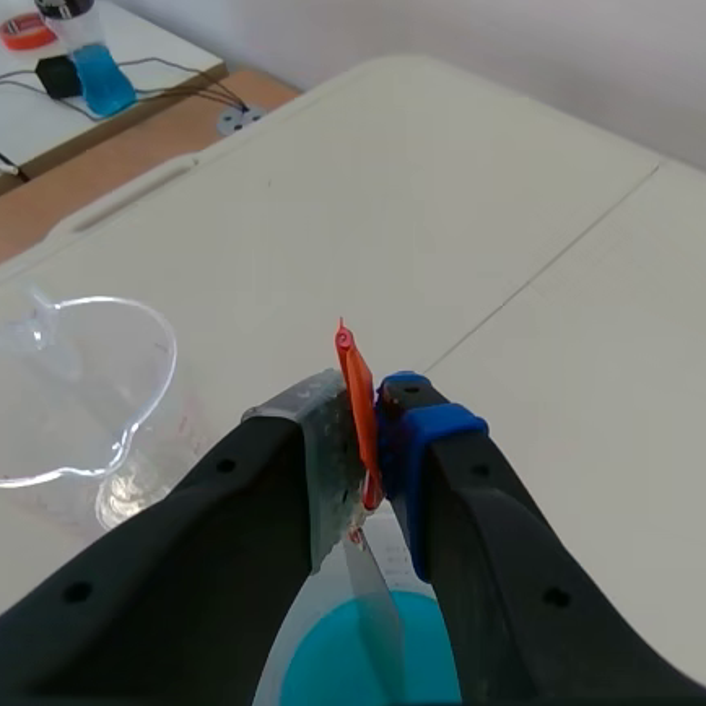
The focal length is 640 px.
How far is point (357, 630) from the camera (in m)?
0.25
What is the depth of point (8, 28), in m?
1.06
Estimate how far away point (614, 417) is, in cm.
32.7
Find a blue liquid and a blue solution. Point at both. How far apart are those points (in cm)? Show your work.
Blue liquid: pixel (108, 91), depth: about 89.6 cm
Blue solution: pixel (332, 692), depth: about 24.3 cm
Offset across the image: about 68.0 cm
Depth offset = 89.6 - 24.3 = 65.3 cm
Total distance = sqrt(offset across the image^2 + depth offset^2) = sqrt(68.0^2 + 65.3^2) = 94.3 cm
